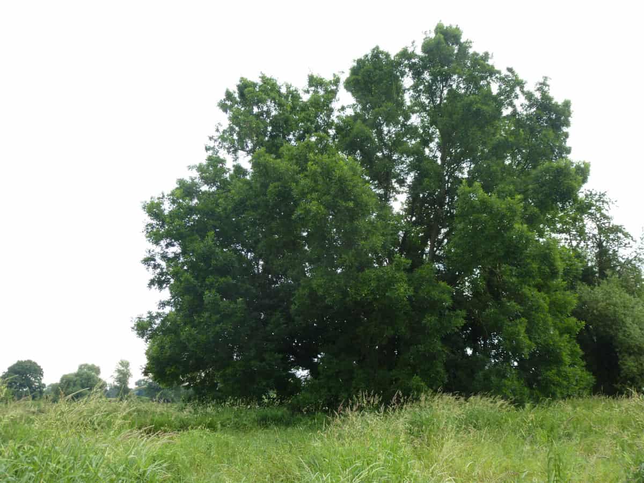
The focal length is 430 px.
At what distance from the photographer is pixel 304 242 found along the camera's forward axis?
14.8 metres

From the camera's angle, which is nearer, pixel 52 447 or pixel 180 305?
pixel 52 447

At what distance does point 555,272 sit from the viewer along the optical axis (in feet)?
42.6

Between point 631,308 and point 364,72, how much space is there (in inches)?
660

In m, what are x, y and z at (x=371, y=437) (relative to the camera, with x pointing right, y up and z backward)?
(0.68, -2.68, -5.94)

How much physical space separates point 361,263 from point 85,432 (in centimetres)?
907

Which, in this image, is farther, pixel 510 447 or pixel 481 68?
pixel 481 68

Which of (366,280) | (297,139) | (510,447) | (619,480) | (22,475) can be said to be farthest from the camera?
(297,139)

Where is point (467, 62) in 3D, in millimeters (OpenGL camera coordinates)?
(5484, 6737, -16312)

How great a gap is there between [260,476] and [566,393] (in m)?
12.2

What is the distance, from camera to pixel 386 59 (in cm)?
1725

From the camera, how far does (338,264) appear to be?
12852 mm

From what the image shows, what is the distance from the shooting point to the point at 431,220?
1675cm

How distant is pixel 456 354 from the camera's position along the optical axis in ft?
49.3

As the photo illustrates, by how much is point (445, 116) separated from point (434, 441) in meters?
12.2

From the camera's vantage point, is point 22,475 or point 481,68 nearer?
point 22,475

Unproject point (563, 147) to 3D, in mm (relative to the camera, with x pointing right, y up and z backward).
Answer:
(8525, 3302, -15281)

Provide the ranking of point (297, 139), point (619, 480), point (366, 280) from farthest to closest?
point (297, 139) → point (366, 280) → point (619, 480)

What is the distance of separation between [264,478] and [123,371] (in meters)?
8.59

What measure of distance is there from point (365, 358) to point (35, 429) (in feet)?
37.3

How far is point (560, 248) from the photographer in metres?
13.9

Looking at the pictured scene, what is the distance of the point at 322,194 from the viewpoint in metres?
12.7

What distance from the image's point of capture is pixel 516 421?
8.30 m
